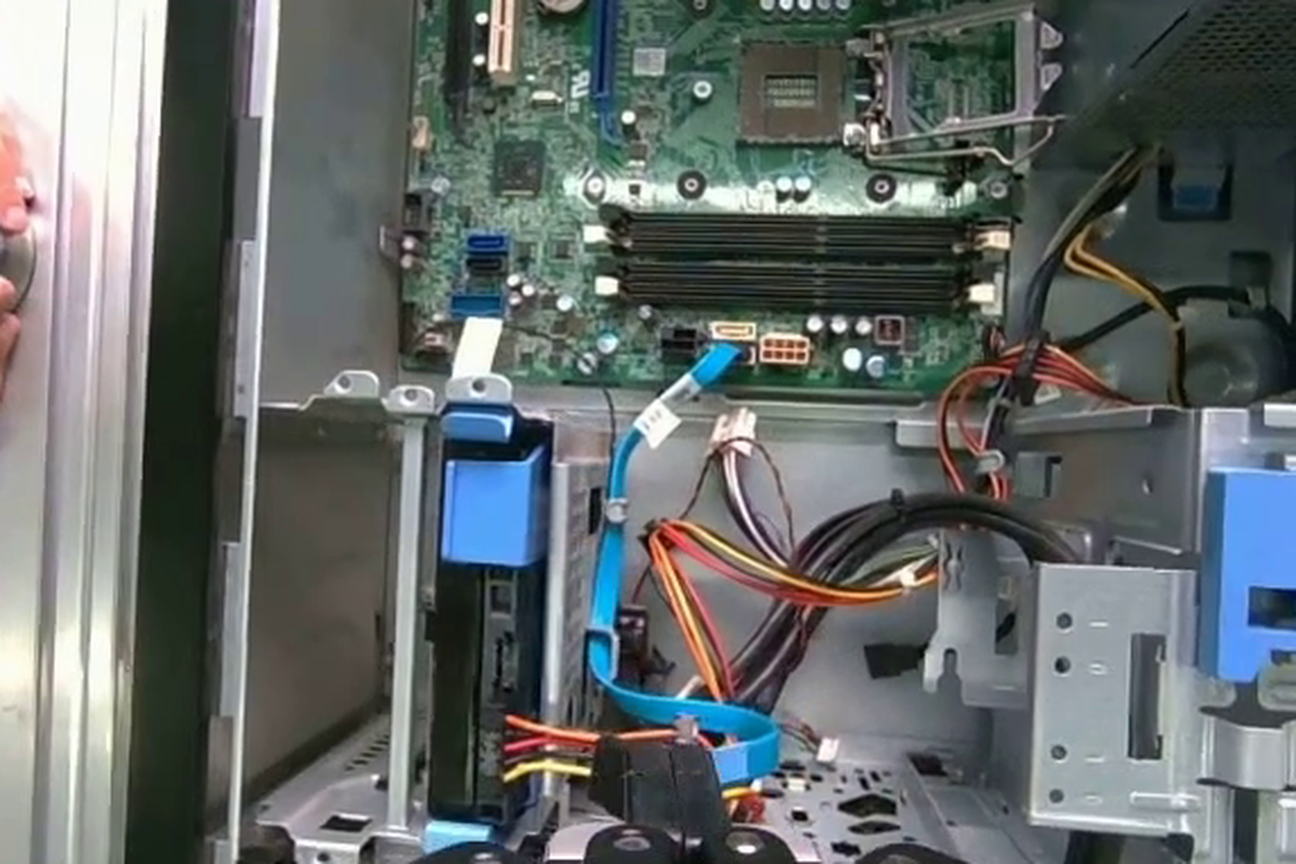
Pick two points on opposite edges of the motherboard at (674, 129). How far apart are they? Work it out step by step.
True size: about 24.3 cm
Endpoints: (415, 119), (1030, 143)
Apparent size = sqrt((1030 - 415)^2 + (143 - 119)^2) = 615 px
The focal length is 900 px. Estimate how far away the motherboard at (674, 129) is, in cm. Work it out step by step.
Distance = focal length * true size / apparent size = 900 * 24.3 / 615 = 35.6 cm
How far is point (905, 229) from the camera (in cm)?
34.7
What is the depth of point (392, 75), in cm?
36.4
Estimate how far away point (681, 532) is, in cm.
31.5
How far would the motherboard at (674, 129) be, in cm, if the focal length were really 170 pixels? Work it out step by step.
Distance = focal length * true size / apparent size = 170 * 24.3 / 615 = 6.7 cm
